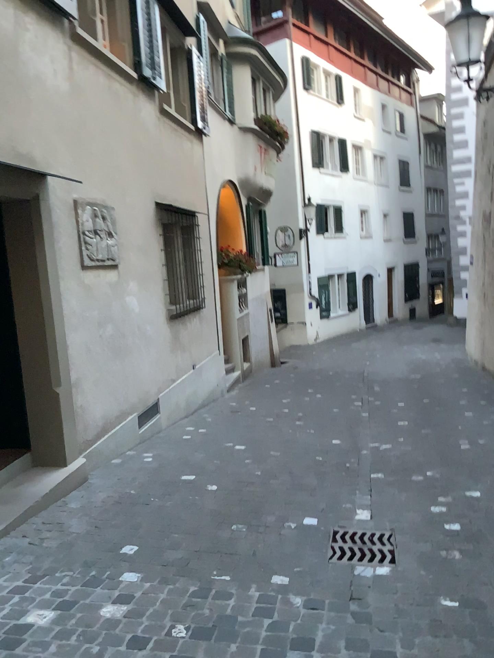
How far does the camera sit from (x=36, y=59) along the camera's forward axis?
427 centimetres

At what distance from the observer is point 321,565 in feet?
9.51

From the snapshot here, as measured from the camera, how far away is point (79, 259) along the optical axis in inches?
188

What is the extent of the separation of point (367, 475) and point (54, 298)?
9.49 feet

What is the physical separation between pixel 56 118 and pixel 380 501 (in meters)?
3.94

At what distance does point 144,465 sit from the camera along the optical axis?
4.86 meters

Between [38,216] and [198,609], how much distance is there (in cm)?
306

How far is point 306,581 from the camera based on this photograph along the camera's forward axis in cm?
272

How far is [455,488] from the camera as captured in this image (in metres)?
3.95

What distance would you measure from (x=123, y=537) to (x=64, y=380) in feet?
5.13

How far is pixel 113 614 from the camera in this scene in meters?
2.41

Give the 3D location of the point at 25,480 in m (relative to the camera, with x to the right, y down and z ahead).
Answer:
(-1.68, 1.22, 4.16)

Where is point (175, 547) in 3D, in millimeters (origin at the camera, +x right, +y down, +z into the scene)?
(-410, 1305, 3143)

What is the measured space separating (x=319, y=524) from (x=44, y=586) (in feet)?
5.48

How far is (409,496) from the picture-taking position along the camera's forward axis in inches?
154

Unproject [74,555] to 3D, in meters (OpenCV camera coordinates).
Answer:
(-0.96, 1.31, 3.06)

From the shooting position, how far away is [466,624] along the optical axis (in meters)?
2.27
